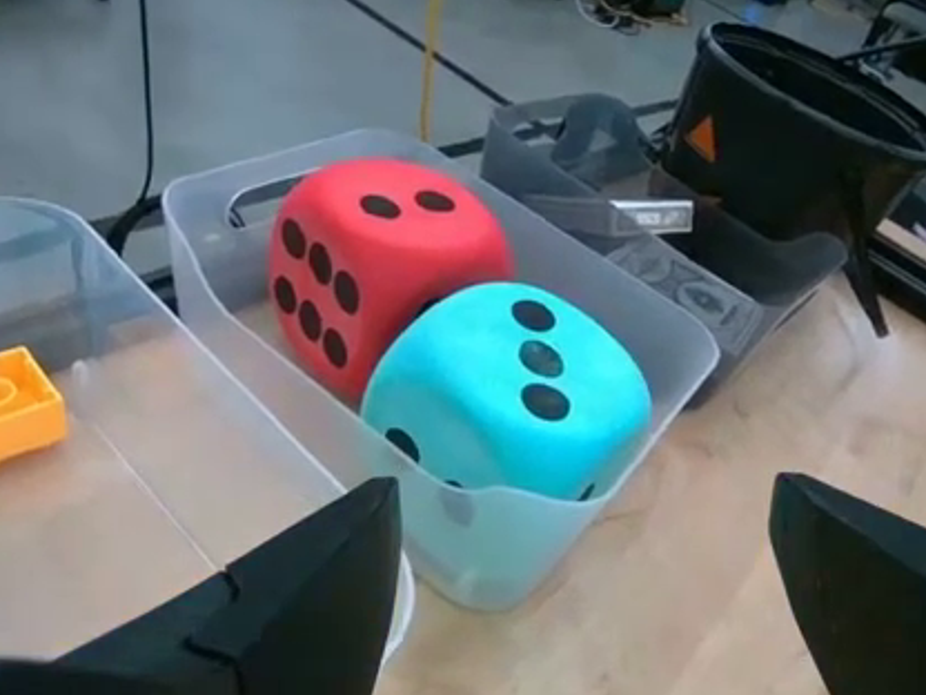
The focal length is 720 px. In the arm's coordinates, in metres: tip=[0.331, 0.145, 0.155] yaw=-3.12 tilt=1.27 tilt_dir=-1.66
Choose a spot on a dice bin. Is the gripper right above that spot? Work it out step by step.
Dice bin: pixel (535, 511)
Spot straight below the gripper: below the picture
Offset right in the picture ≈ 0.024 m
Offset up in the picture ≈ 0.073 m
Picture right, in the arm's axes = (cos(yaw), sin(yaw)) = (cos(-3.12), sin(-3.12)) = (-1.000, -0.022)
Picture up, in the arm's axes = (-sin(yaw), cos(yaw)) = (0.022, -1.000)
Move = offset right · picture right + offset up · picture up = 0.024 · (-1.000, -0.022) + 0.073 · (0.022, -1.000) = (-0.022, -0.074) m
Target = tip + move = (0.331, 0.145) + (-0.022, -0.074) = (0.309, 0.071) m
Distance to move = √((-0.022)² + (-0.074)²) = 0.077 m
Lined up (within 0.02 m)? 0.077 ≥ 0.02, so no
